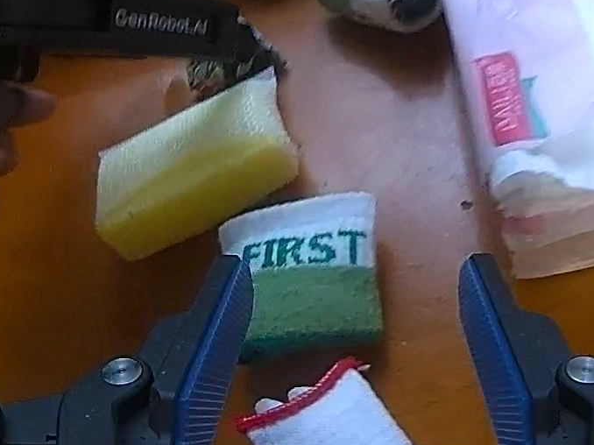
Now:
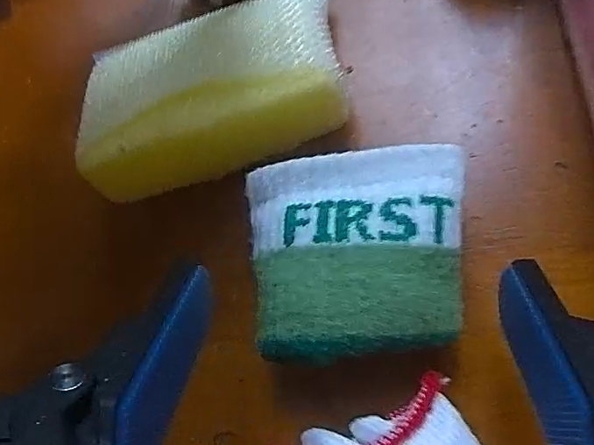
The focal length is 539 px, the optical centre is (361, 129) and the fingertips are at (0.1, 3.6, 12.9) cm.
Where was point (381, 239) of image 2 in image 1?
[309, 262]
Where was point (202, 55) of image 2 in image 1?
[185, 138]
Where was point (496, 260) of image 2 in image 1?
[413, 279]
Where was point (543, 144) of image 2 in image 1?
[452, 188]
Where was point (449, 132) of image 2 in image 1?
[375, 186]
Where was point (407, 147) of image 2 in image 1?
[331, 196]
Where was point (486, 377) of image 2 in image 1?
[412, 372]
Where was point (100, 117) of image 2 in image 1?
[112, 193]
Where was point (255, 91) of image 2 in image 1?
[223, 159]
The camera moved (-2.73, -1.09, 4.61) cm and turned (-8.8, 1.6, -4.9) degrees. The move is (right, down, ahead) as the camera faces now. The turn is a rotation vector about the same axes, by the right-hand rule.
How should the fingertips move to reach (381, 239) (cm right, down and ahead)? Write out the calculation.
Match in image 1: (309, 262)
Lens distortion: small
Without the rotation = (309, 262) rotated by (8.8, -1.6, 4.9) degrees = (288, 172)
Parallax in x = 288 - 381 = -93 px
Pixels from centre = 288 - 361 = -73 px
Depth = (focal length * move right - pixels from centre * move ahead) / parallax = (539 * (-2.73) - (-73) * 4.61) / (-93) = (-1471.47 - (-336.53)) / (-93) = -1134.94 / (-93) = 12.2 cm
Right of the camera = (x - centre x) * depth / focal length = (381 - 361) * 12.2 / 539 = 0.5 cm
Down from the camera = (y - centre y) * depth / focal length = (239 - 129) * 12.2 / 539 = 2.5 cm
From the fingertips = (right, down, depth) - fingertips = (0.5, 2.5, 12.2) - (0.1, 3.6, 12.9) = (0.4, -1.1, -0.7) cm
Between the fingers? maybe
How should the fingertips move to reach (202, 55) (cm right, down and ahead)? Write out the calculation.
Match in image 1: (185, 138)
Lens distortion: too large to triangulate
Estimated depth ~ 15.0 cm
Right of the camera ~ -4.6 cm
Down from the camera ~ -2.1 cm
From the fingertips = (right, down, depth) - fingertips = (-4.6, -2.1, 15.0) - (0.1, 3.6, 12.9) = (-4.7, -5.7, 2.1) cm
Between the fingers? no
